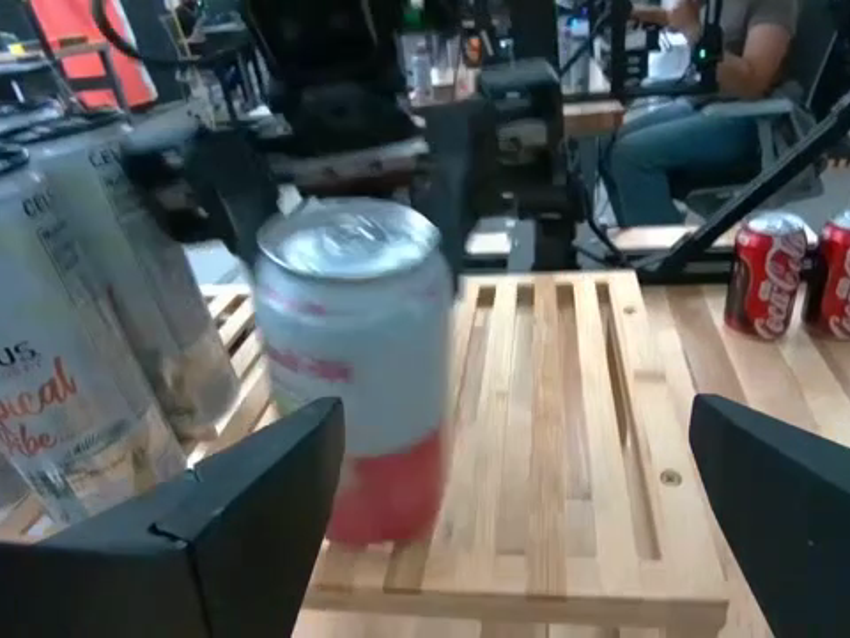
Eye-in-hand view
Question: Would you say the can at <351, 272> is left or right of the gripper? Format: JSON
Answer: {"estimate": "left"}

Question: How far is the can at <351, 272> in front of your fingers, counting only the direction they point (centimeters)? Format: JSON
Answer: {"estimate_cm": 7.4}

